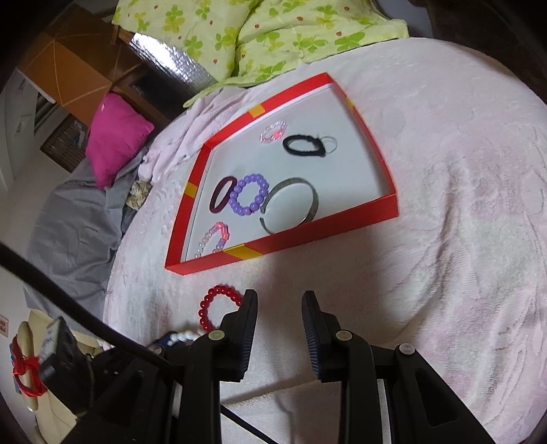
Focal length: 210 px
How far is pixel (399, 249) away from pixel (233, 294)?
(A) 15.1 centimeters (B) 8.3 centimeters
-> (A)
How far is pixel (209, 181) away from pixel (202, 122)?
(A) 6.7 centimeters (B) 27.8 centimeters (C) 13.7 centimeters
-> (B)
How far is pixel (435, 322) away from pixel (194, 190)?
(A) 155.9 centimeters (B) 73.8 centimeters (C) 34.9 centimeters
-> (C)
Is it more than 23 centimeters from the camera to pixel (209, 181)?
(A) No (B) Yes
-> (B)
